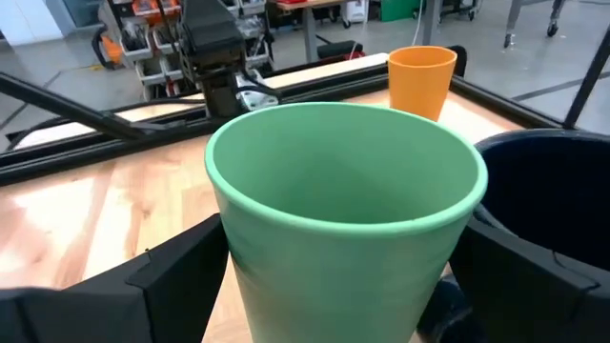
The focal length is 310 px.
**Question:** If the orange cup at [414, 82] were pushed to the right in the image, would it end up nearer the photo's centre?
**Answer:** no

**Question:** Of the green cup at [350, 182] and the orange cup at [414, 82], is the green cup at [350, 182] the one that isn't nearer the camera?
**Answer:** no

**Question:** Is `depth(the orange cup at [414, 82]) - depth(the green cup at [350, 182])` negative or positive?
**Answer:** positive

